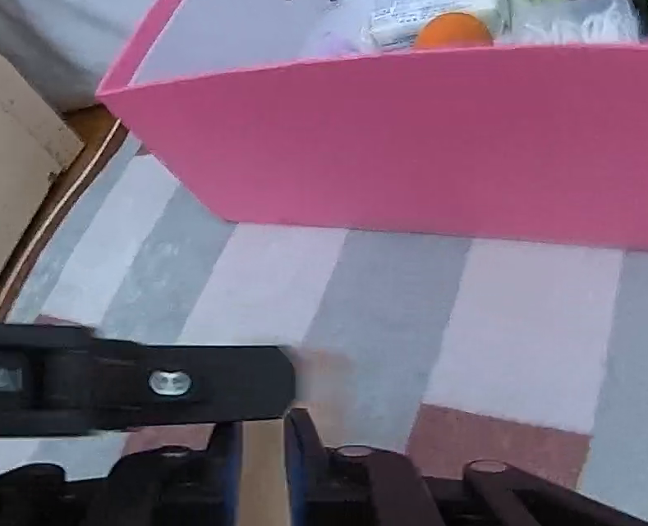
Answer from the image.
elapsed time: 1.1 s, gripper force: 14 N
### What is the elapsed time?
The elapsed time is 1.1 s.

### Measured from the camera, is the pink box located at x=496, y=154 farther than the orange ball located at x=455, y=31?
Nope.

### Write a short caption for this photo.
Robot gripper near an open storage box

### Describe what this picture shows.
A black gripper is in front of a pink box holding various items, which sits on a surface with a checked pattern in grey, white and reddish brown.

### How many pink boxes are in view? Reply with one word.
One

